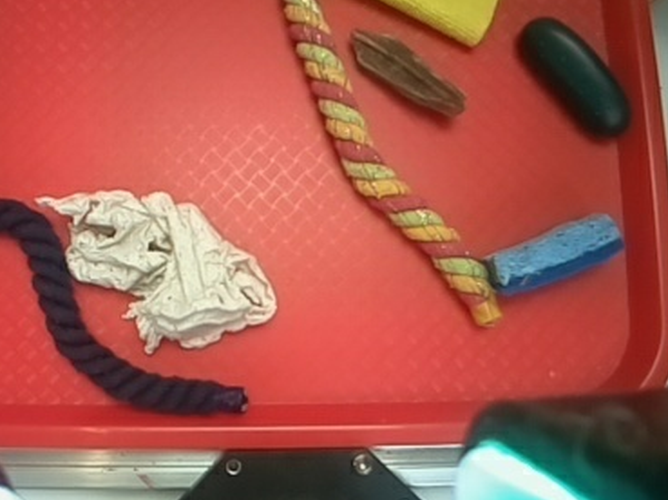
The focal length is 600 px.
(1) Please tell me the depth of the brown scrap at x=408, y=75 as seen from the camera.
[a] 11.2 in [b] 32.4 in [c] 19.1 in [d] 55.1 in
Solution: [a]
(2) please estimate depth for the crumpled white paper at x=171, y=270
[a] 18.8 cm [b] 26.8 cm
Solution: [b]
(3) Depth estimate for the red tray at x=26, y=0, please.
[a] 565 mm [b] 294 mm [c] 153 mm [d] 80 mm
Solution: [b]
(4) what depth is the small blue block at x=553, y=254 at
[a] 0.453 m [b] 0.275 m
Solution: [b]
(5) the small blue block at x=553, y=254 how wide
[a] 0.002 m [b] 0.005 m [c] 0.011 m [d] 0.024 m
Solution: [d]
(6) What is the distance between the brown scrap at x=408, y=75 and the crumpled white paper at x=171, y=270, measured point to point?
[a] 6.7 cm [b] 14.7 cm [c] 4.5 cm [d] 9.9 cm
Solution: [b]
